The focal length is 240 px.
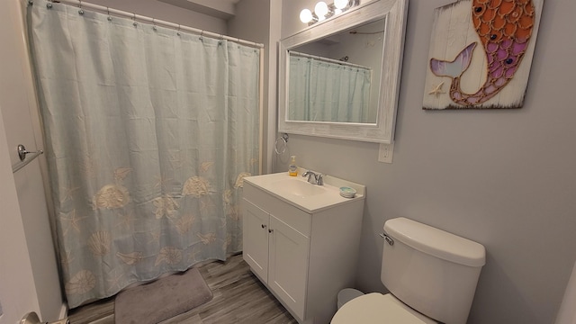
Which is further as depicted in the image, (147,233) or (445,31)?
(147,233)

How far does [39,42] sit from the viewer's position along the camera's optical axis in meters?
1.30

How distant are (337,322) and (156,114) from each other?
67.4 inches

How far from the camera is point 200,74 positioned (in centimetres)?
183

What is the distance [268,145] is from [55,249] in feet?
5.44

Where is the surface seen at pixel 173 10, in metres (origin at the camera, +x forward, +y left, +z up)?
(2.31, 1.12, 1.48)

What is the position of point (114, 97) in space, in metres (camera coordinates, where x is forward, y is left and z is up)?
(1.55, 1.14, 0.42)

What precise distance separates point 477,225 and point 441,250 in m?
0.23

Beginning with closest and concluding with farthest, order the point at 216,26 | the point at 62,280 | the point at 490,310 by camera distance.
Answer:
the point at 490,310 < the point at 62,280 < the point at 216,26

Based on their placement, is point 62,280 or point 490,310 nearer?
point 490,310

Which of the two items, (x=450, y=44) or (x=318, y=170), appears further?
(x=318, y=170)

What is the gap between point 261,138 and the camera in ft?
7.43

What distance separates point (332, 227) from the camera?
1.40m

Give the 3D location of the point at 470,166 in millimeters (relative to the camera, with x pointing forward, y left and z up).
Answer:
(1088, -839, -19)

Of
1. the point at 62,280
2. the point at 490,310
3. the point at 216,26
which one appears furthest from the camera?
the point at 216,26

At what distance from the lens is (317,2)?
1730 mm

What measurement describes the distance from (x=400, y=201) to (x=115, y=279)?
2008mm

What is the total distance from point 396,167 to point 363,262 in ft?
2.25

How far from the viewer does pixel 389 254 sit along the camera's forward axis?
1239 mm

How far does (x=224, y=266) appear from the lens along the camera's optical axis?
211 centimetres

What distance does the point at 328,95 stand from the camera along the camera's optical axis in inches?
70.3

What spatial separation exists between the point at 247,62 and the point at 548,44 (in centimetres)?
181

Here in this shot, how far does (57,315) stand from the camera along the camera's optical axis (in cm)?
142
